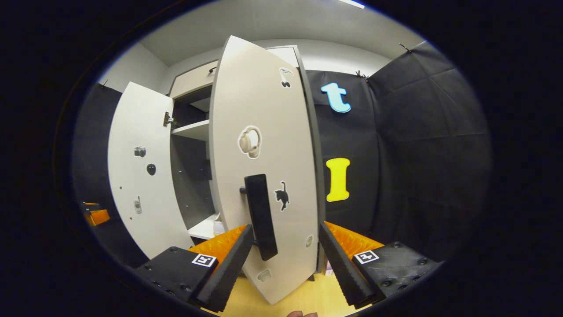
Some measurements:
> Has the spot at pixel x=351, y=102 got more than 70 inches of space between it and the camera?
no
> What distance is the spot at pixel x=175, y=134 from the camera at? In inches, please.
16.9
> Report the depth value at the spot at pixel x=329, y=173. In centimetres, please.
87.4
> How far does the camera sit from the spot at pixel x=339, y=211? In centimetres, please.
88.3
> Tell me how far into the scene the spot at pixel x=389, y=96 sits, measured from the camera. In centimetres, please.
67.0
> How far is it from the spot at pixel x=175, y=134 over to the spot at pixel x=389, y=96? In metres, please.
1.270
